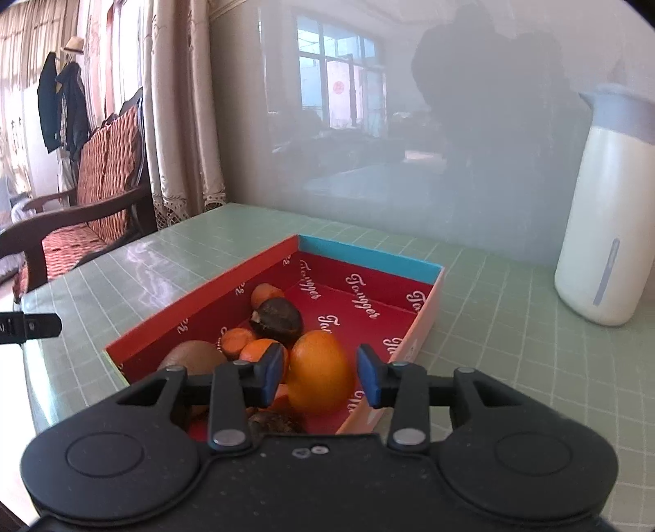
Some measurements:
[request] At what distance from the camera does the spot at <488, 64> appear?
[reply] 29.0 cm.
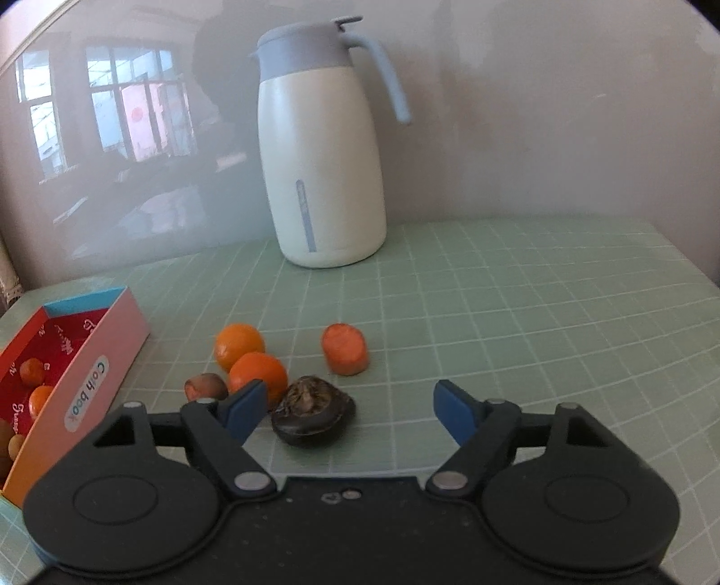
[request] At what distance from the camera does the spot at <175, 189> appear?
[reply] 42.2 cm.
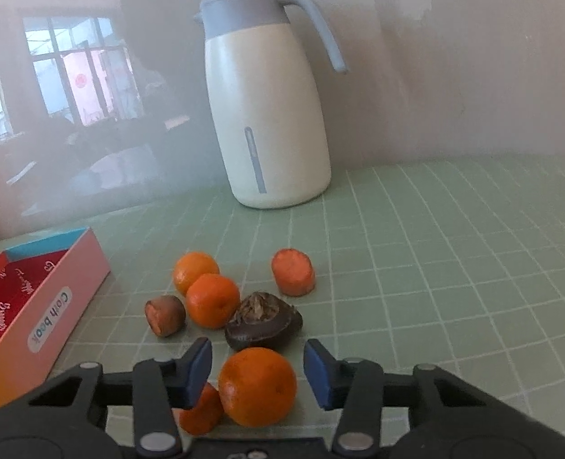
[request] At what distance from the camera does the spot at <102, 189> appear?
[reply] 52.1 cm.
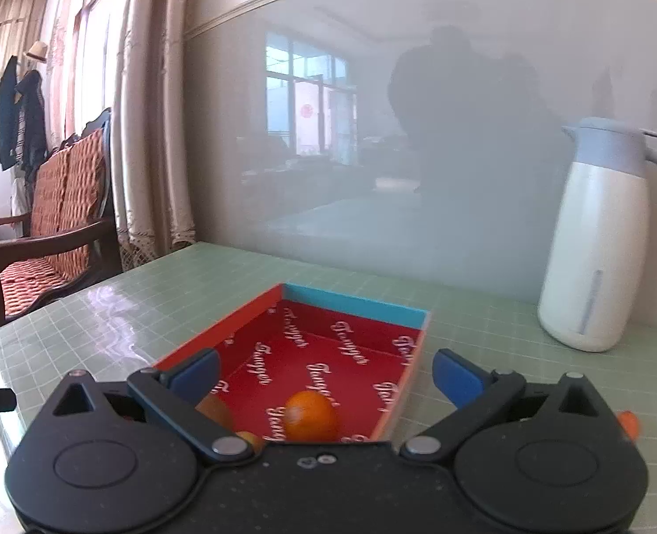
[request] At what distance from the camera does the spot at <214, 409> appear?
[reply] 19.5 cm.
